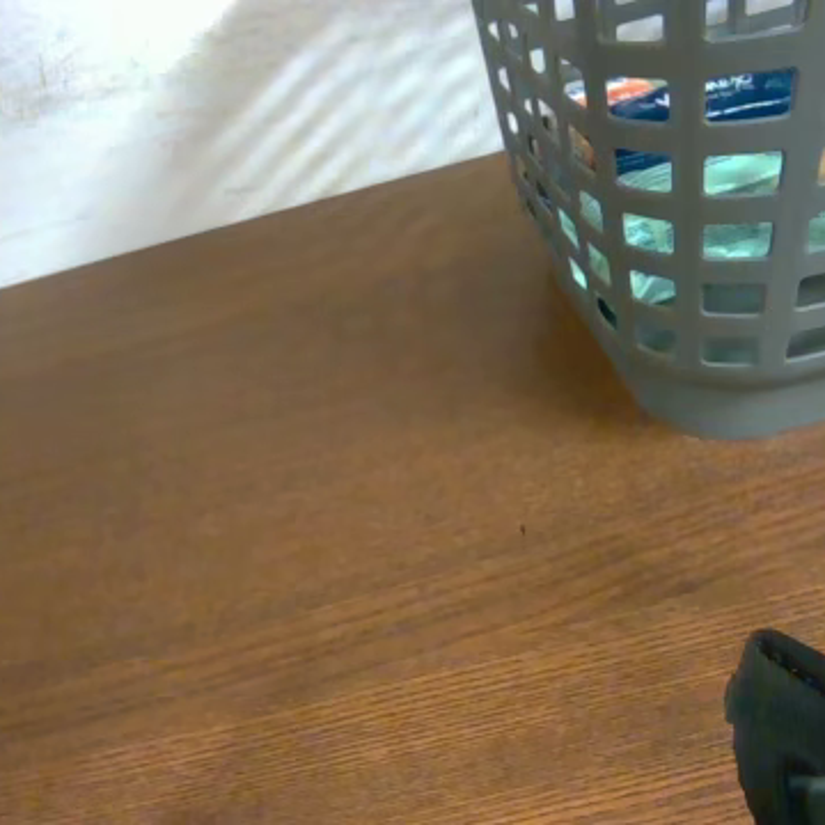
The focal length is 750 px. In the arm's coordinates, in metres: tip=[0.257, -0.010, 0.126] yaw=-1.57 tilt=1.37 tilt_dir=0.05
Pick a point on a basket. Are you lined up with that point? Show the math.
Basket: at (819, 230)
Where the gripper would land if lowered straight down: below the picture
Offset right in the picture ≈ 0.135 m
Offset up in the picture ≈ 0.170 m
Picture right, in the arm's axes = (cos(yaw), sin(yaw)) = (cos(-1.57), sin(-1.57)) = (0.001, -1.000)
Picture up, in the arm's axes = (-sin(yaw), cos(yaw)) = (1.000, 0.001)
Move = offset right × picture right + offset up × picture up = 0.135 × (0.001, -1.000) + 0.170 × (1.000, 0.001) = (0.170, -0.135) m
New position = tip + move = (0.257, -0.010) + (0.170, -0.135) = (0.427, -0.145) m
Length of the move = √(0.170² + (-0.135)²) = 0.217 m
Lined up (within 0.02 m)? 0.217 ≥ 0.02, so no
